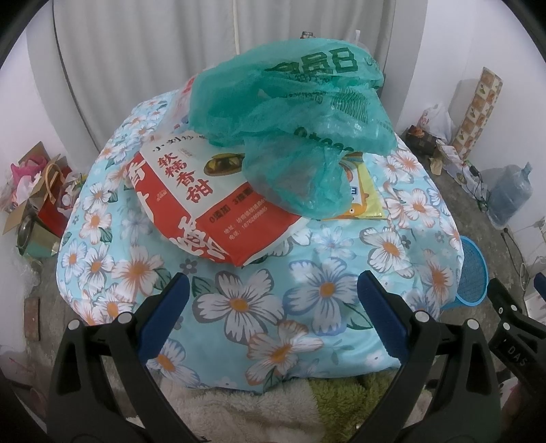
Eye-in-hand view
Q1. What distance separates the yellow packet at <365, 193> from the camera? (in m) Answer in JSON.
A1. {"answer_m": 0.233}

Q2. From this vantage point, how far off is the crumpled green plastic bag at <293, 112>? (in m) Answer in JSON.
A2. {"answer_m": 0.143}

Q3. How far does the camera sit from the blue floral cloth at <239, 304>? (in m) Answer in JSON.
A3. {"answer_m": 0.162}

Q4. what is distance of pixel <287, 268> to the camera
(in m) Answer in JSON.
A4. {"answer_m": 0.185}

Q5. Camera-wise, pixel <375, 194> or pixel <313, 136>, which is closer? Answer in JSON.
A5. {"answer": "pixel <313, 136>"}

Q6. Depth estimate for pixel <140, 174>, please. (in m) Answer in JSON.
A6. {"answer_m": 0.204}

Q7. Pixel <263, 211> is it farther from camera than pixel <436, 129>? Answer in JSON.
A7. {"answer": false}

